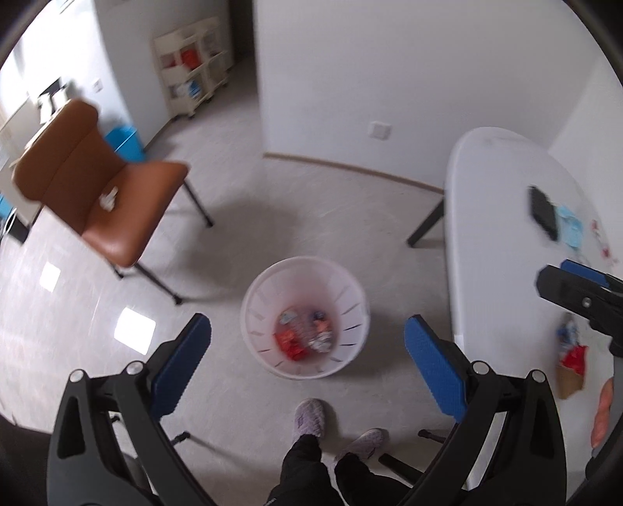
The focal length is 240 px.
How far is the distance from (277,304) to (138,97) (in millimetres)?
1835

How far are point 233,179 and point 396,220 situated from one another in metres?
0.970

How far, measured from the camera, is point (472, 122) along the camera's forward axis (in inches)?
34.02

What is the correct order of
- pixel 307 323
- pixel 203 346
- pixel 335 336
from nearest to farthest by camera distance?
pixel 203 346, pixel 335 336, pixel 307 323

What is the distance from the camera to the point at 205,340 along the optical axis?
0.336 feet

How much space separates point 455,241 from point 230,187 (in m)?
1.264

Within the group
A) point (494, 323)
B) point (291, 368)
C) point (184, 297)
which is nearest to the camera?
point (494, 323)

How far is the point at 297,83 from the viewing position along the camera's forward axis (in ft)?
3.120

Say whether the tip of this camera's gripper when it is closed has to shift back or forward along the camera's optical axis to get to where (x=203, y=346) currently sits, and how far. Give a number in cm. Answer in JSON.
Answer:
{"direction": "back", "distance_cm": 3.1}

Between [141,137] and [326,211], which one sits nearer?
[326,211]

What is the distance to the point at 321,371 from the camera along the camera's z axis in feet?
1.495

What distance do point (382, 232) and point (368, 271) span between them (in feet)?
0.819

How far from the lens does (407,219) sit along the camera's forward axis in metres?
1.259

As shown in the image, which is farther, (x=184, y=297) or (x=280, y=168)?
(x=280, y=168)

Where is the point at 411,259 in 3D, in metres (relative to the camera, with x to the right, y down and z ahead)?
(0.533, 0.029, 1.144)

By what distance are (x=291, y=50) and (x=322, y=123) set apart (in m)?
0.453

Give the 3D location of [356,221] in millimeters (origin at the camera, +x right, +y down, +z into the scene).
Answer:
(260, -168, 1234)

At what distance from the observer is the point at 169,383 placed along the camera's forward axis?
68 mm

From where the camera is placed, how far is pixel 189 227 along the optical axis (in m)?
1.182

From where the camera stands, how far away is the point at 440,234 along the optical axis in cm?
122.2

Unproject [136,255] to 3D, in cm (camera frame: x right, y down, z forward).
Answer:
(-54.4, 0.6, 62.1)

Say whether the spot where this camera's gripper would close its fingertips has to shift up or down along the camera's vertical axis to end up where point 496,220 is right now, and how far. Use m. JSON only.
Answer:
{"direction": "up", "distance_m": 0.093}

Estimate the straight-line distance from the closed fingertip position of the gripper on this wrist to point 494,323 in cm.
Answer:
28.3

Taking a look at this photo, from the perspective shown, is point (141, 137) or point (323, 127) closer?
point (323, 127)

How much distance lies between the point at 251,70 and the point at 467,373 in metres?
3.187

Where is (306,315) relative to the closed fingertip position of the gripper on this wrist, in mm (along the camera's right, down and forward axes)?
(-2, 150, 575)

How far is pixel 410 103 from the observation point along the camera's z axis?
2.986 ft
